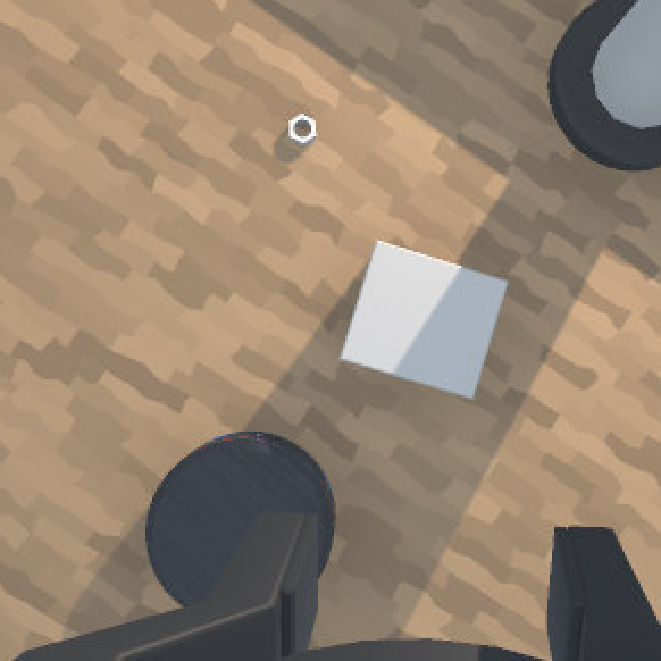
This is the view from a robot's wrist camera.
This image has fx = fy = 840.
By my estimate, the box near (423, 319) is 36.5 centimeters from the camera.
Along the camera's viewing axis, the nut near (298, 121) is 42.2 centimeters out.
The photo places the spot at (91, 166) at a depth of 43.1 centimeters.
The estimated distance from the box near (423, 319) to the can near (226, 505) is 12.5 centimeters.
The camera is separated from the can near (226, 505) by 39.4 centimeters.
From the nut near (298, 121) to the spot at (500, 632) it is 27.8 centimeters.
